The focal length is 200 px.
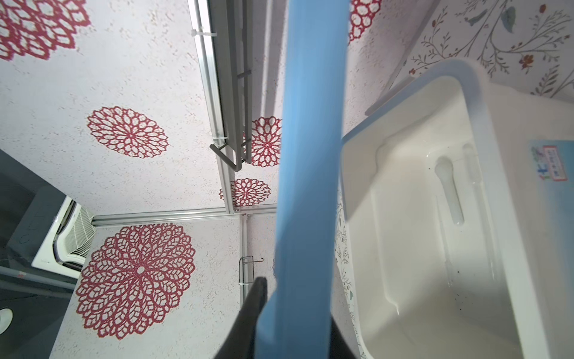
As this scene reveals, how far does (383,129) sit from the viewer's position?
0.287 m

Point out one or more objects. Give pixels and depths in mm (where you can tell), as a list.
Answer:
- white pestle-like stick (448, 192): 346 mm
- thin clear tube (471, 167)

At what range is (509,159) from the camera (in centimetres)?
14.2

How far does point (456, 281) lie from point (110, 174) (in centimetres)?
90.1

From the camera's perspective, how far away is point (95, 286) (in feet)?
2.307

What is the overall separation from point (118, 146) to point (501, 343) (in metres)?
0.853

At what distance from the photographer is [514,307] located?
0.431ft

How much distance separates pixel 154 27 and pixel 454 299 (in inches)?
26.93

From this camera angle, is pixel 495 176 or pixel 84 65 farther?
pixel 84 65

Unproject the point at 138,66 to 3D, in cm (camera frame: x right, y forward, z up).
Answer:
(-29.3, 40.1, 20.2)

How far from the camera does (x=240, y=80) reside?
1.124ft

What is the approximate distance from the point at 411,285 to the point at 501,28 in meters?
0.373

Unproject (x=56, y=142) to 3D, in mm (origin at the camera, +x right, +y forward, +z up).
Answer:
(-580, 508, 76)

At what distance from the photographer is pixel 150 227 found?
0.837 metres

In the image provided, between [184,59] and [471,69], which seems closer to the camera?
[471,69]

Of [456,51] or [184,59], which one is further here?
[184,59]

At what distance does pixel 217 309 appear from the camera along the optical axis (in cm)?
71.4

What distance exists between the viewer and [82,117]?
466mm
